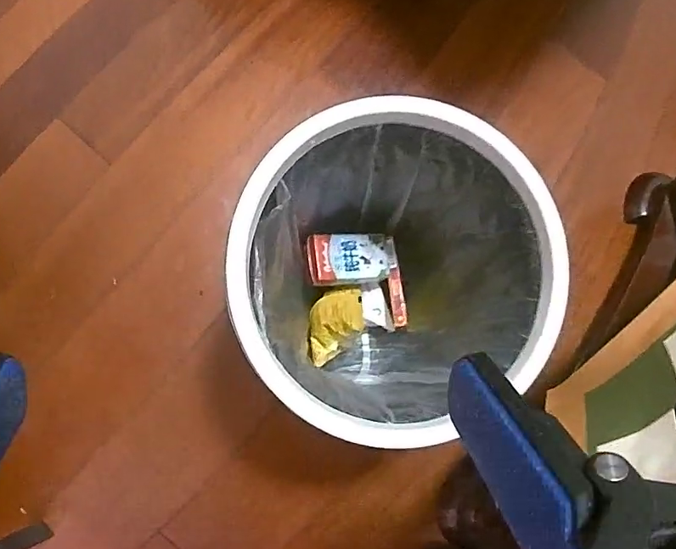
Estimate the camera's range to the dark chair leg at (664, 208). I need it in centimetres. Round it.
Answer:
61 centimetres
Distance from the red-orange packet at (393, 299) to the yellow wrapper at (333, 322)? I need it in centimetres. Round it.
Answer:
7 centimetres
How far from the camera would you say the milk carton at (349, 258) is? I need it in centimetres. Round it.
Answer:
53 centimetres
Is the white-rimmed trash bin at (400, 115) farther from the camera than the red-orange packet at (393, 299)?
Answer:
No
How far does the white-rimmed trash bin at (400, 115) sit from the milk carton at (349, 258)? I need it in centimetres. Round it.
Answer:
19 centimetres
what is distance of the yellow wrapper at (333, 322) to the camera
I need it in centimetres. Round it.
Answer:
54 centimetres
